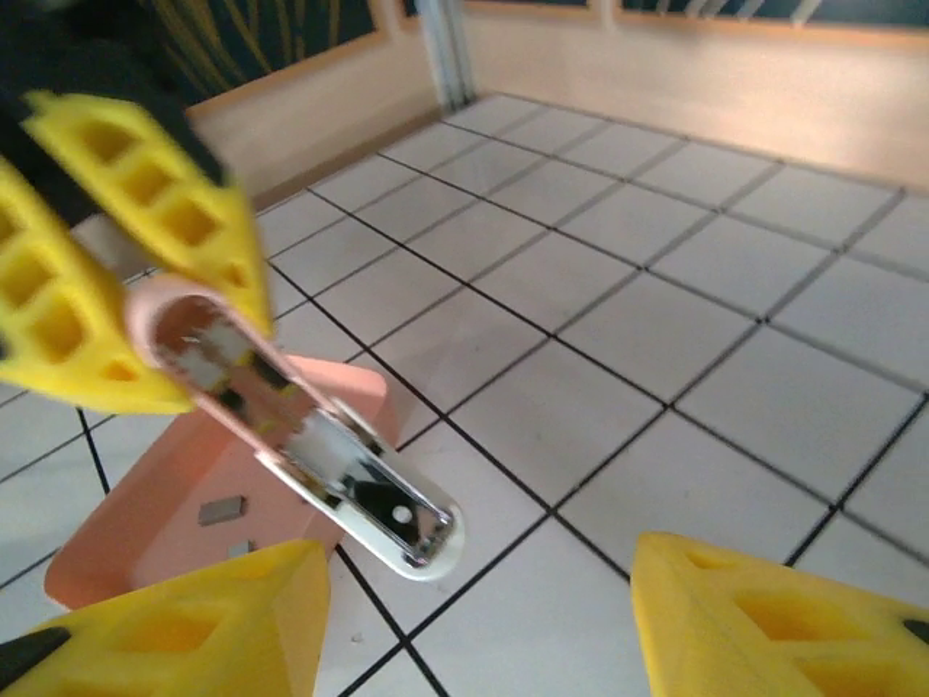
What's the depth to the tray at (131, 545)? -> 33.4 cm
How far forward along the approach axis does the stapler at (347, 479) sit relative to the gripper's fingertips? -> 6.4 cm
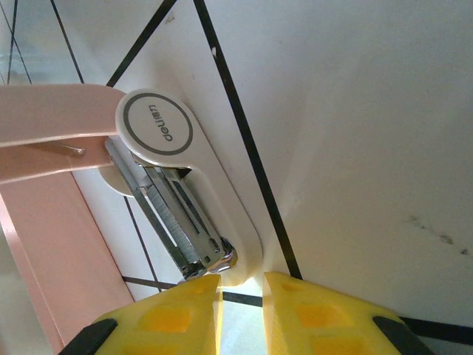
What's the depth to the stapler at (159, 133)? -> 8.1 cm
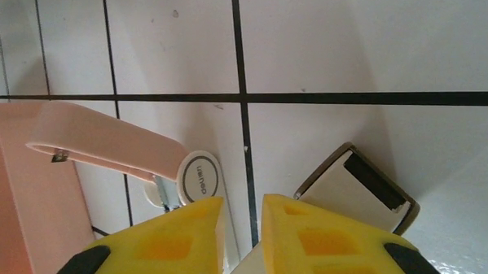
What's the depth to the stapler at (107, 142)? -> 11.2 cm
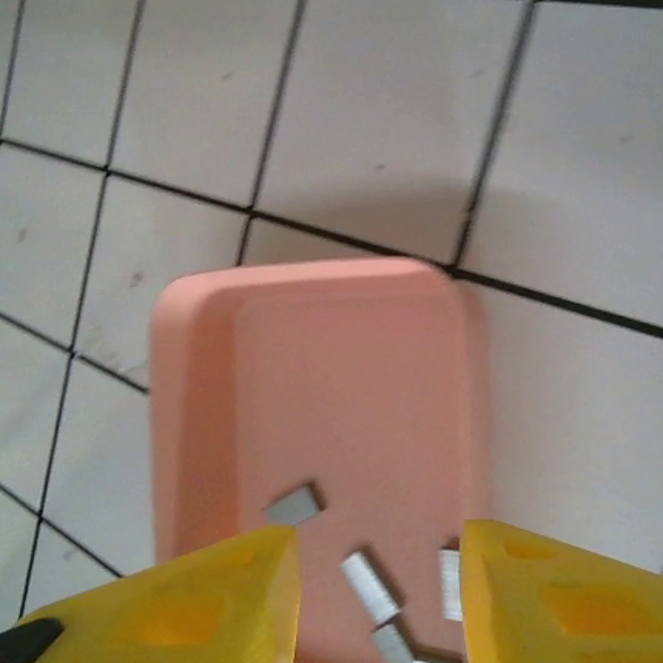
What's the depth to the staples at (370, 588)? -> 24.2 cm
